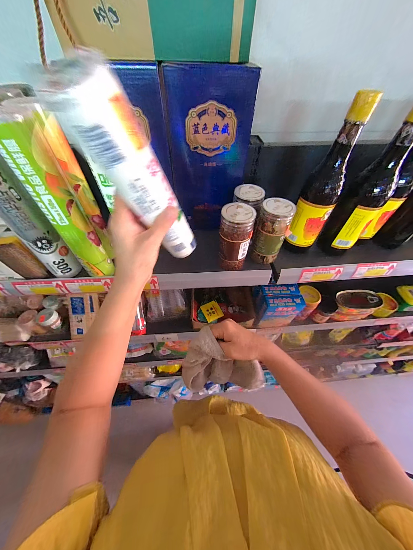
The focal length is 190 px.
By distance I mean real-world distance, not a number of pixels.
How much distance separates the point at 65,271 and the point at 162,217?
0.253 metres

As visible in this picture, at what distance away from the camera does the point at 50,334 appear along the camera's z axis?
0.578m

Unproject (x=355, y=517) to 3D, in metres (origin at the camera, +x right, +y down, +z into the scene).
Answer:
(0.133, 0.218, 0.168)

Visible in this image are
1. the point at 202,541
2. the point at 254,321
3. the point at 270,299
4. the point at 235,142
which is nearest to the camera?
the point at 202,541

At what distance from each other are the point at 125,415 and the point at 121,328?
53.56 inches

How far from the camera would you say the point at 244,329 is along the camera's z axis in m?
0.327

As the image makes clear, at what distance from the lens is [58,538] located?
142 mm

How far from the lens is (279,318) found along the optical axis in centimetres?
55.7

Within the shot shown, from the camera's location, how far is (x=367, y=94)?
0.239m

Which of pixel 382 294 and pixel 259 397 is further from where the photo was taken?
pixel 259 397

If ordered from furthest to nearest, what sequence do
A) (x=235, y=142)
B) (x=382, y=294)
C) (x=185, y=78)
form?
(x=382, y=294), (x=235, y=142), (x=185, y=78)

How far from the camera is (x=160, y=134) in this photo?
0.318m

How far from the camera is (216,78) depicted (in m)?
0.278

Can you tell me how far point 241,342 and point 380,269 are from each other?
0.343m

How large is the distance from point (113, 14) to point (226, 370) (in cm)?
54.0

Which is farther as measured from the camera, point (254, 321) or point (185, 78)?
point (254, 321)

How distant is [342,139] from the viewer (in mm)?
275

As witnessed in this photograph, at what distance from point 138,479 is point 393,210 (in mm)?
592

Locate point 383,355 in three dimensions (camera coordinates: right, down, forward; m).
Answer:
(1.062, 0.485, 1.125)

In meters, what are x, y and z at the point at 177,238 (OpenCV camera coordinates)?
(-0.045, -0.056, 0.286)

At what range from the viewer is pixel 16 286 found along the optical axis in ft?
1.148
